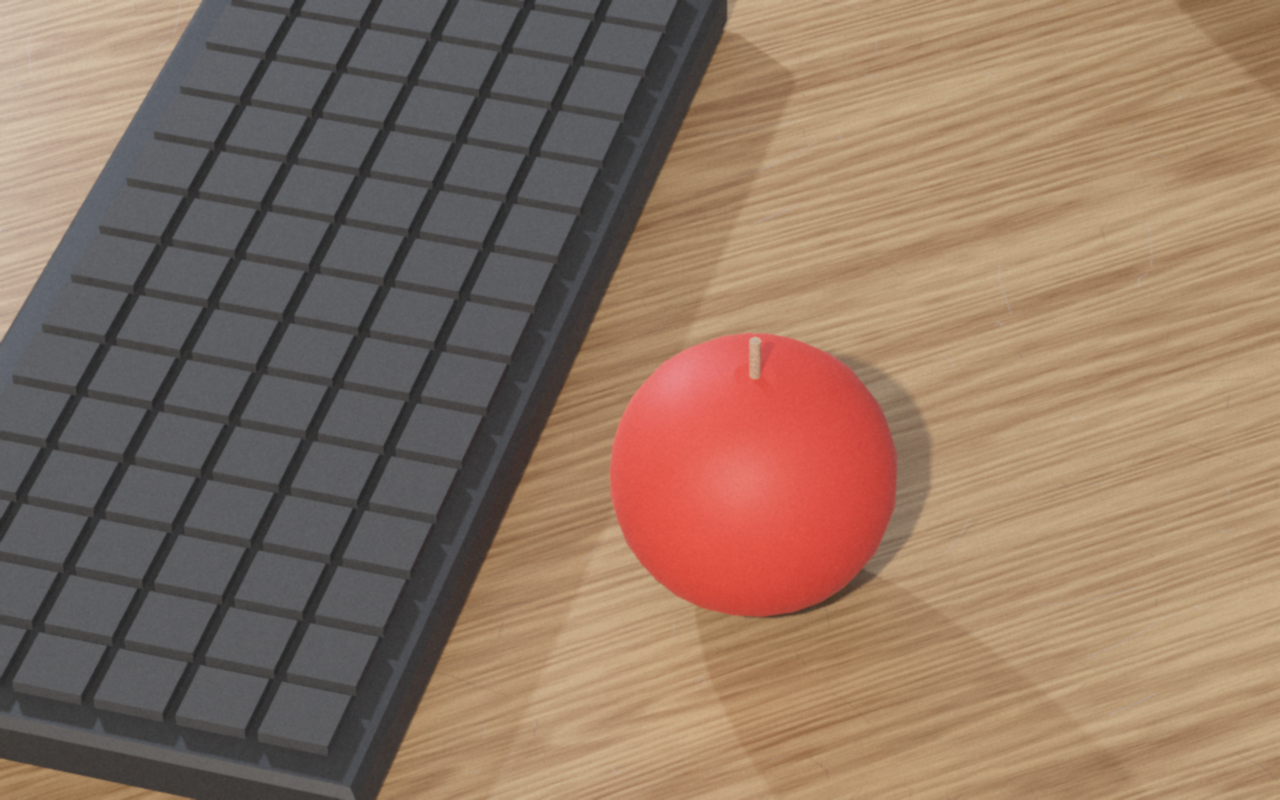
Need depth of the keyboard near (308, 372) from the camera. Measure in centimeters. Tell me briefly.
About 113 centimeters from the camera.
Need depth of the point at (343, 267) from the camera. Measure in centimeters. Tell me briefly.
About 116 centimeters from the camera.
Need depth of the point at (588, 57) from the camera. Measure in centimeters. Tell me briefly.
About 122 centimeters from the camera.
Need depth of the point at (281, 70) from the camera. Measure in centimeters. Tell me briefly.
About 122 centimeters from the camera.
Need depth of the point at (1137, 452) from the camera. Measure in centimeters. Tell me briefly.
About 113 centimeters from the camera.
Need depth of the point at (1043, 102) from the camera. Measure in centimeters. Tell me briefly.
About 123 centimeters from the camera.
